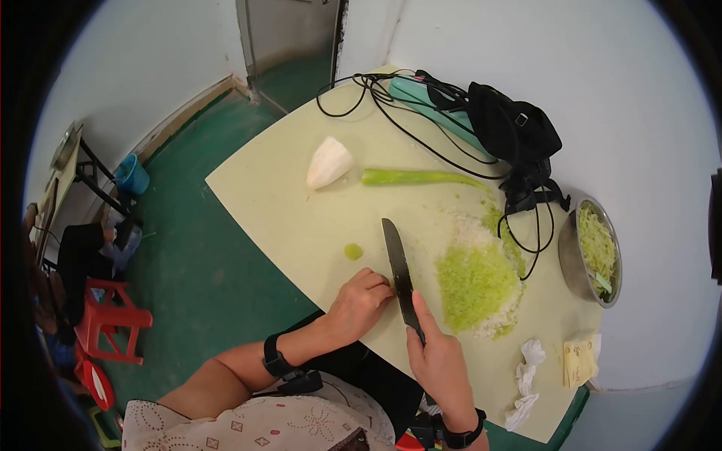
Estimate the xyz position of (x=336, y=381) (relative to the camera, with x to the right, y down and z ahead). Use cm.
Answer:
(-7.9, 31.1, 38.7)

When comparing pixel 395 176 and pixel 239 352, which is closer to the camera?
pixel 239 352

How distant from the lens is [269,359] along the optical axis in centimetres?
25.5

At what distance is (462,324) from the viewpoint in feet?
1.10

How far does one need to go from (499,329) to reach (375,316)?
0.24 m

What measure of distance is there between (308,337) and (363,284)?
0.10m

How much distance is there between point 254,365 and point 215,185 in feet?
1.02

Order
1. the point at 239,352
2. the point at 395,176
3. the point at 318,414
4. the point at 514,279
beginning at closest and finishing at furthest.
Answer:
the point at 318,414 → the point at 239,352 → the point at 514,279 → the point at 395,176

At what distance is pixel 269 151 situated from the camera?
38.7cm

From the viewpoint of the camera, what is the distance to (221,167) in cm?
35.8

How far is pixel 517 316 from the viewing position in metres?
0.36

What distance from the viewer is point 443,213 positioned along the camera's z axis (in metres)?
0.41

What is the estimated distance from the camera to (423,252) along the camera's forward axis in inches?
14.89

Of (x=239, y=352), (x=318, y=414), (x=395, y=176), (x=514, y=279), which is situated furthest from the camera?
(x=395, y=176)

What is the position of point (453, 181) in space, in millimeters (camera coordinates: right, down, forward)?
(152, -91, 434)

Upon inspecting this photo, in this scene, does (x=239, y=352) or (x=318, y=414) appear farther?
(x=239, y=352)

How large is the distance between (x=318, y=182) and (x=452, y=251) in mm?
251

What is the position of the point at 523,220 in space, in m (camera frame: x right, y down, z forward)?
(0.337, -0.015, 0.451)

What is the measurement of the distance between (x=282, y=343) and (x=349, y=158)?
0.966ft

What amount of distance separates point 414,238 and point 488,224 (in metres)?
0.15

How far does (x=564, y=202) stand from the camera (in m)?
0.51

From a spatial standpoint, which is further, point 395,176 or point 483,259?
point 395,176

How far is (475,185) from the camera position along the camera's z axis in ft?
1.47
